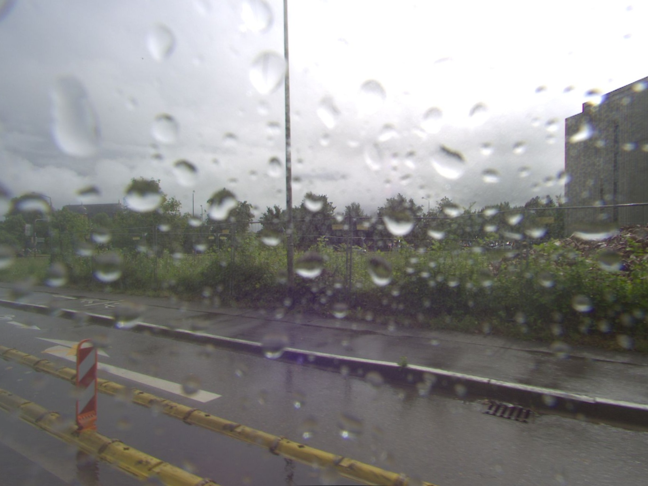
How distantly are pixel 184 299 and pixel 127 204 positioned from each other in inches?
618

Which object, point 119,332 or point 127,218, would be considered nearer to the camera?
point 119,332

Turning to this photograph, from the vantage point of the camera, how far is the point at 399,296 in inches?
313

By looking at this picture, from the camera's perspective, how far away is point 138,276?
13.1 m

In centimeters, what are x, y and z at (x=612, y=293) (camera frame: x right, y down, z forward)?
(431, 72, 574)

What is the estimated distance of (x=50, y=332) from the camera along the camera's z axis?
7564 mm

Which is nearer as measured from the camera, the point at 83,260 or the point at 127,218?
the point at 83,260

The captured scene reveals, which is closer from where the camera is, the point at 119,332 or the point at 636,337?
the point at 636,337

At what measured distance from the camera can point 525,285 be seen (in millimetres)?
6591

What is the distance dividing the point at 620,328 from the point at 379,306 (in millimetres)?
4058

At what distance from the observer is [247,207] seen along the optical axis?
6324 centimetres

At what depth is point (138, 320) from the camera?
8.15 m

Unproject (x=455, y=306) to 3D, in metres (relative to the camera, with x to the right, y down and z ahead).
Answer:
(2.43, 1.13, 7.24)

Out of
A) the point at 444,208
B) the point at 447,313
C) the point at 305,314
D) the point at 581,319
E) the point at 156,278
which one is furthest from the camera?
the point at 444,208

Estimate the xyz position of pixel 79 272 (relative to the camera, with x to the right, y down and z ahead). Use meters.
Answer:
(-8.93, 1.05, 14.96)

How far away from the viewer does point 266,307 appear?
9186 millimetres

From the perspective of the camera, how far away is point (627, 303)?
5607mm

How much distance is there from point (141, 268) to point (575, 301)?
12.0m

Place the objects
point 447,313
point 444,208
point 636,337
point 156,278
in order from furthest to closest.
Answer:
point 444,208 → point 156,278 → point 447,313 → point 636,337

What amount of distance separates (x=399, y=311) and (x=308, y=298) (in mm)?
2262

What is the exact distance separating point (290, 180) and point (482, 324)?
15.9ft

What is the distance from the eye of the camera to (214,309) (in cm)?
928

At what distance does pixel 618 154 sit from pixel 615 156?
0.70 meters
